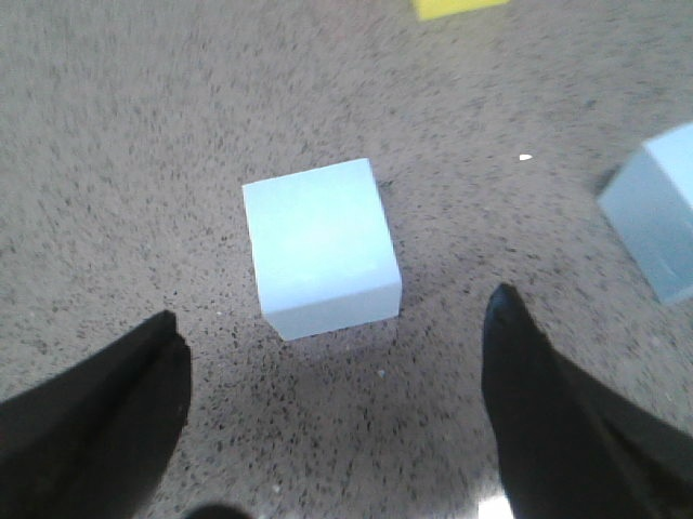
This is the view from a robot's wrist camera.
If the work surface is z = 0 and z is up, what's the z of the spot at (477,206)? Its height is 0.0 cm.
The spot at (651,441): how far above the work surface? Its height is 18.5 cm.
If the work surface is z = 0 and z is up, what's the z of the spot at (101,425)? It's 18.2 cm up.
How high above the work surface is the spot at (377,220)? Its height is 5.9 cm.
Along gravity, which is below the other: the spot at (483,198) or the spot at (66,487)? The spot at (483,198) is lower.
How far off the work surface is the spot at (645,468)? It's 18.7 cm up.
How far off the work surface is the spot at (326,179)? It's 5.9 cm up.
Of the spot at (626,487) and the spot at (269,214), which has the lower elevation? The spot at (269,214) is lower.
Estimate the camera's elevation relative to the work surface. It's 26.2 cm up.
